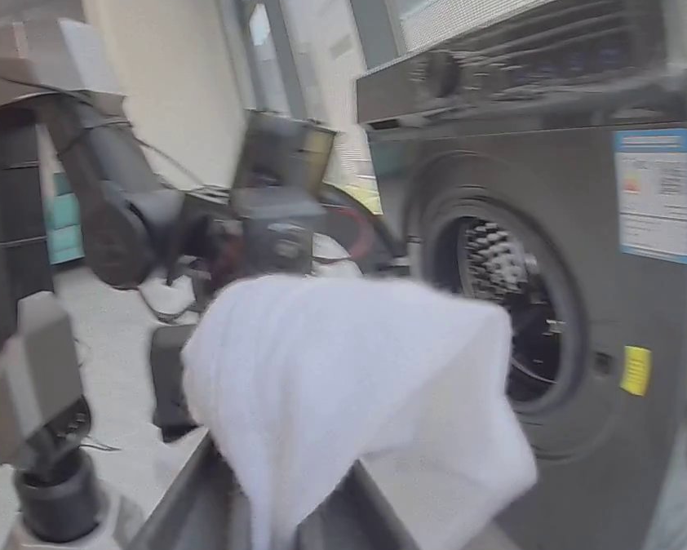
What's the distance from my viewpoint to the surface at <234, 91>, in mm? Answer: 4390 millimeters.
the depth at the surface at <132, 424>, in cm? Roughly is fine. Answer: 131 centimeters.
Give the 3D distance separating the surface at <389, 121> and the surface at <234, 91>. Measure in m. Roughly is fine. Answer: 4.36 meters.
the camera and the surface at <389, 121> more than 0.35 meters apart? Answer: Yes.
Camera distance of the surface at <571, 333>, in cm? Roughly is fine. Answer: 49 centimeters.
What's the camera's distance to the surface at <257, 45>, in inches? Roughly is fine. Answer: 155 inches.
